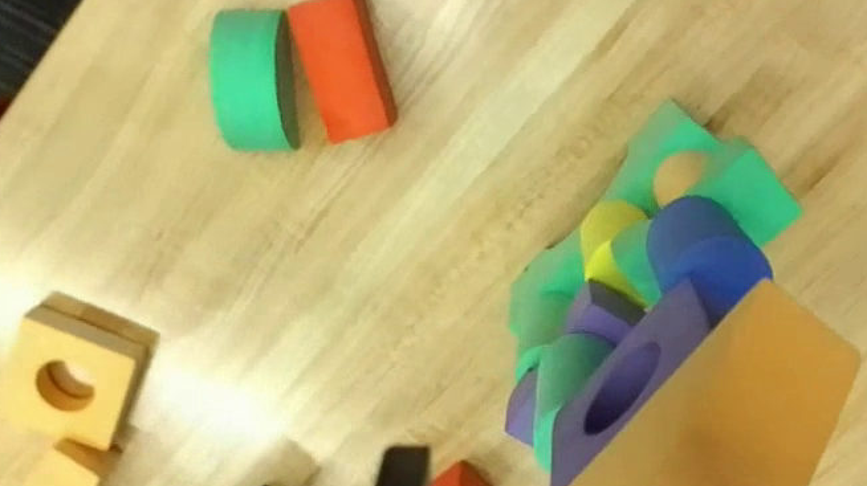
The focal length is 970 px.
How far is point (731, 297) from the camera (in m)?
0.34
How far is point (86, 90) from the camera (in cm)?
57.5
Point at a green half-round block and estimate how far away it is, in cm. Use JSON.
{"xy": [252, 89], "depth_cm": 53.3}
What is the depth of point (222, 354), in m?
0.64
